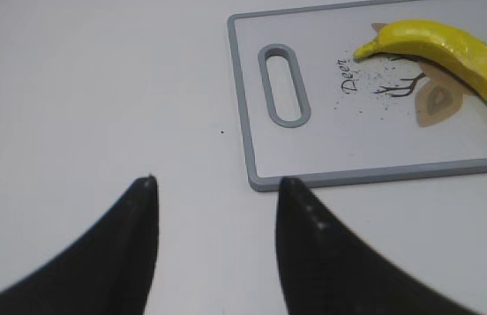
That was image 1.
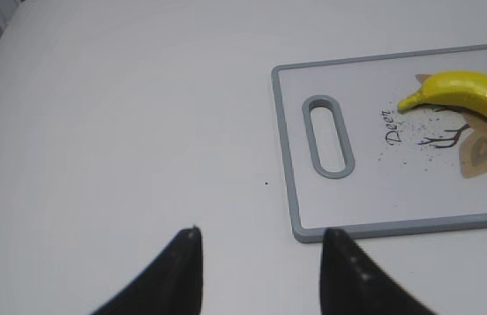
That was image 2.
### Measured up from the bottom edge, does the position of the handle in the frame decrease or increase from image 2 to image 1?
increase

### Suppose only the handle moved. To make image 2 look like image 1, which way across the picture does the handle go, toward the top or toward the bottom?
toward the top

